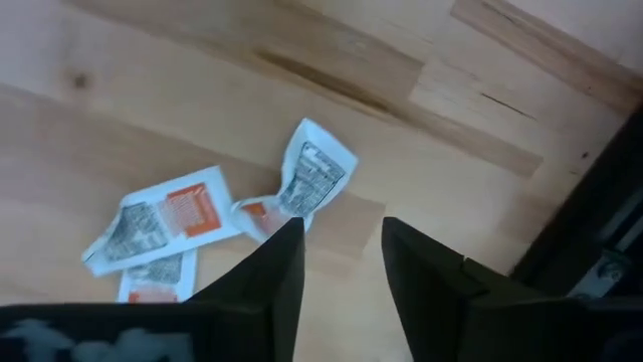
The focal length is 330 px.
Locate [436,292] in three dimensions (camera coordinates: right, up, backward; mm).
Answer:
(25, -24, -69)

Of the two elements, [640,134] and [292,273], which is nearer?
[292,273]

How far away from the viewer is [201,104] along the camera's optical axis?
11.7 cm

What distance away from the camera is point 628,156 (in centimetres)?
13.5

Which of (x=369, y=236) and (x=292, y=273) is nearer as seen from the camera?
(x=292, y=273)

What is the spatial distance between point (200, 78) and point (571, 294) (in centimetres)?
18.2

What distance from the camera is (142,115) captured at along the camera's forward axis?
0.383ft

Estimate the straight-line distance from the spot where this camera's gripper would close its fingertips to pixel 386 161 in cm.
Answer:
3.9

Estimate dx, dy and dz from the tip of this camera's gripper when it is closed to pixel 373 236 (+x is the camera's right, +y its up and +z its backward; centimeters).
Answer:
(1.4, -0.7, -4.0)

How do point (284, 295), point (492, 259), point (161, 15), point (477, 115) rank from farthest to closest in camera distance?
point (492, 259), point (477, 115), point (161, 15), point (284, 295)

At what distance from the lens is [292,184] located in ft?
0.436

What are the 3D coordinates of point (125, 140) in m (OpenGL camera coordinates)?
(-0.072, 0.015, -0.120)

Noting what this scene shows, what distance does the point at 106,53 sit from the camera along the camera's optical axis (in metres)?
0.107

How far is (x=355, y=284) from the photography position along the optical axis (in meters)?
0.161

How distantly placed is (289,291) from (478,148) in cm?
10.2

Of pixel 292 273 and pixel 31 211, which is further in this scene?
pixel 31 211

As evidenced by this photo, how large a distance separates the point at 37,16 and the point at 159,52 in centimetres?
3.6

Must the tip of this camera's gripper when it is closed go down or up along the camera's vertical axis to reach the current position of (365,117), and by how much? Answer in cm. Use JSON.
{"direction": "up", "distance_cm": 4.3}

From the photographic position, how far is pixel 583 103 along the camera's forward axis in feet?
0.429

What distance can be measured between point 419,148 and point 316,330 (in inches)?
4.29

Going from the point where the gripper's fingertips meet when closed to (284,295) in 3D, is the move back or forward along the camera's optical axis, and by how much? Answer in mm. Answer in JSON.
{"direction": "back", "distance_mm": 40}

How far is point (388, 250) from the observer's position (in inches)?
3.92

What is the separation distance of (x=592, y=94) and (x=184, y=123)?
0.159 metres

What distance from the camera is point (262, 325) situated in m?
0.053

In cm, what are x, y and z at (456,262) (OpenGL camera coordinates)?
(3.0, -1.8, -7.2)

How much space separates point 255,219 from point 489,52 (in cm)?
11.1

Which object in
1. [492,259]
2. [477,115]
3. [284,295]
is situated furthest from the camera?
[492,259]
